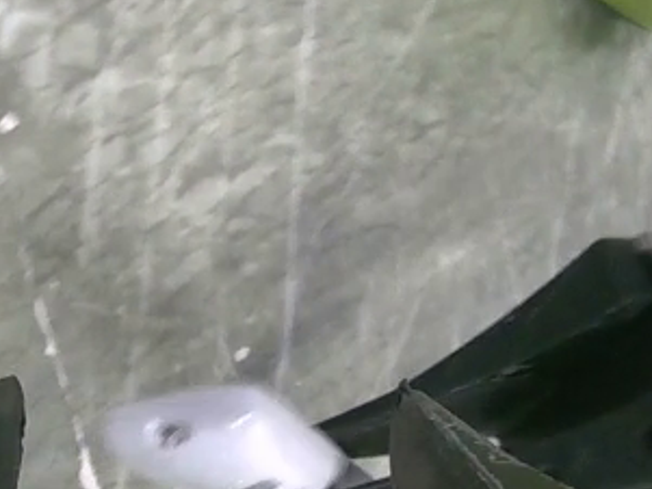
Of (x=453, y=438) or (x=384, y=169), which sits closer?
(x=453, y=438)

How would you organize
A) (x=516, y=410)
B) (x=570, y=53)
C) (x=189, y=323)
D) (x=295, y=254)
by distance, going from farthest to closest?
(x=570, y=53), (x=295, y=254), (x=189, y=323), (x=516, y=410)

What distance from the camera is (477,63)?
48.6 cm

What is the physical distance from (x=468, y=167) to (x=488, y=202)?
2.7 cm

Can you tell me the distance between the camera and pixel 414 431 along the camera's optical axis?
131 mm

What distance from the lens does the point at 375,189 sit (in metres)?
0.433

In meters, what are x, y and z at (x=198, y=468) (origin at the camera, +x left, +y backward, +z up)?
(0.032, -0.210, -0.057)

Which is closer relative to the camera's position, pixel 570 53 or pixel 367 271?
pixel 367 271

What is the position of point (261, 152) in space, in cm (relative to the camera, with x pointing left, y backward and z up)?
(2.9, -38.1, 4.1)

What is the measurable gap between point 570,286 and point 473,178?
0.261 m

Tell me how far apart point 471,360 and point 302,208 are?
6.66 inches

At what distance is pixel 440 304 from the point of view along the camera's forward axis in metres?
0.470

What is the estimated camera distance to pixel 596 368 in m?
0.233

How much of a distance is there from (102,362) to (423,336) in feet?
0.638

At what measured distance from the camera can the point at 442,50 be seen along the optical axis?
46.6cm

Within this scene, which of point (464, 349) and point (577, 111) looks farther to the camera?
point (577, 111)

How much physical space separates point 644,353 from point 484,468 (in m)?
0.131

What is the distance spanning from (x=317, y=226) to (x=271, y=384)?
7.8 cm

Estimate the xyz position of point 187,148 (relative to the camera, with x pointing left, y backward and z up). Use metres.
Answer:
(0.058, -0.354, 0.040)

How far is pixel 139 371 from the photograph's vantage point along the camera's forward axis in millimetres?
339

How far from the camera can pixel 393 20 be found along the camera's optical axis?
17.25 inches

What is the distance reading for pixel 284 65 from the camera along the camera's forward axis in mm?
389

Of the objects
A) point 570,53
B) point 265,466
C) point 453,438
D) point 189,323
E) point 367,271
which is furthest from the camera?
point 570,53
